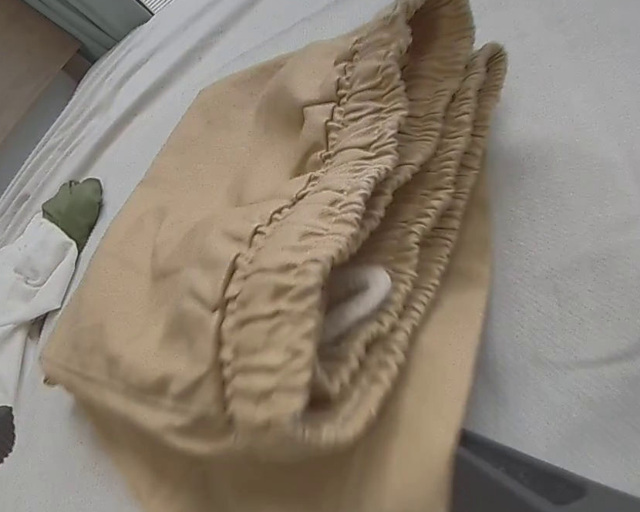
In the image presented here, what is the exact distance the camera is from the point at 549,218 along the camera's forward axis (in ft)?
0.448

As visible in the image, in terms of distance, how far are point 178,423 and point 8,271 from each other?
336 millimetres

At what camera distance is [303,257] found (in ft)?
0.275

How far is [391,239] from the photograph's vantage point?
105 mm

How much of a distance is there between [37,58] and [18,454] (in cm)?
116.4

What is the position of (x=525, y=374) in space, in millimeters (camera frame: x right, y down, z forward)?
(62, 35, 118)

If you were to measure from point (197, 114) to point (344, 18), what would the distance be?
137 millimetres

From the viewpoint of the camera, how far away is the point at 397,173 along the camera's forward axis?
0.346 feet

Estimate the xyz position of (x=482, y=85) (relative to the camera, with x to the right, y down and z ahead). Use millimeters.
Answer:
(58, -56, 131)

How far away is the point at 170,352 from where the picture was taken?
0.319ft

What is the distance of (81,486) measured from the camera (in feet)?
0.599

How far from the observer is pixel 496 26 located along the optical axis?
7.60 inches

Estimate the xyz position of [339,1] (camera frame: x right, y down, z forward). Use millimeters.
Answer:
(27, -210, 304)

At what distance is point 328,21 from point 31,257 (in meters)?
0.336

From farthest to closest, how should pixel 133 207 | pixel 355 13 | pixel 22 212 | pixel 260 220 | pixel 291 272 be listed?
pixel 22 212
pixel 355 13
pixel 133 207
pixel 260 220
pixel 291 272

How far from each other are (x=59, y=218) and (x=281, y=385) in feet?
1.193

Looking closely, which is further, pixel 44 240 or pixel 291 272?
pixel 44 240

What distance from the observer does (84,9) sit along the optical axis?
0.909m

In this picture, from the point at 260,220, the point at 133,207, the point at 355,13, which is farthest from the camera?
the point at 355,13

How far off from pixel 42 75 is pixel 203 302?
1235 mm

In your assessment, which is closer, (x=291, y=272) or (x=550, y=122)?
(x=291, y=272)

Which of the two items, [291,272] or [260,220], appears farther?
[260,220]

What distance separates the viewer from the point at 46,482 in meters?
0.197
